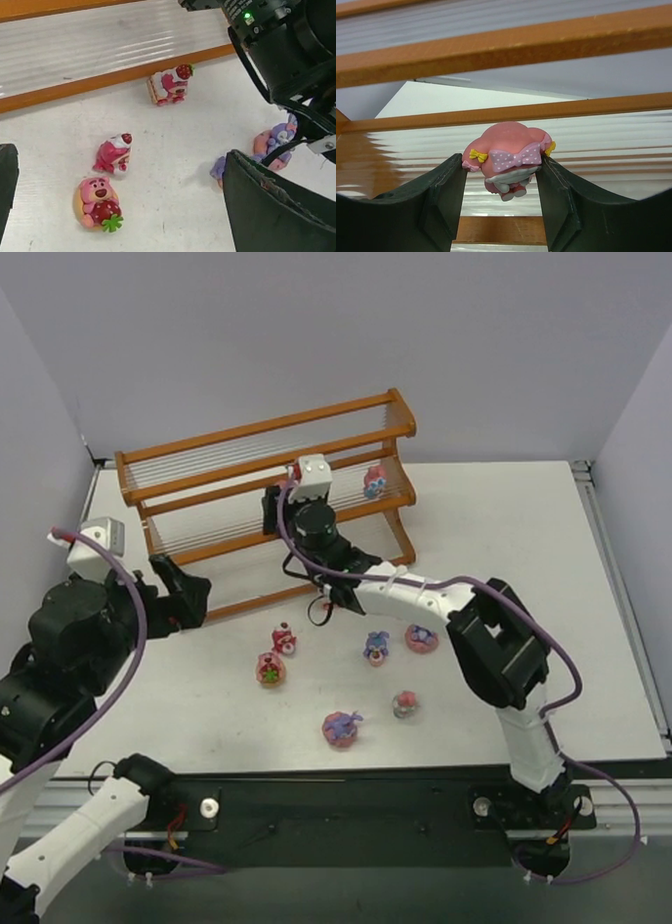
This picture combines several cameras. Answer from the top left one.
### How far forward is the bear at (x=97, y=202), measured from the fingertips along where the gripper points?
11.3 cm

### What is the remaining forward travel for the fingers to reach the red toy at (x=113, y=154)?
16.2 cm

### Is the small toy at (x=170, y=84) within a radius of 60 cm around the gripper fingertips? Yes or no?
yes

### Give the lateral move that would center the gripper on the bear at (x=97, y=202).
left by 3.5 cm

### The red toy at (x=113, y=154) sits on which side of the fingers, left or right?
left

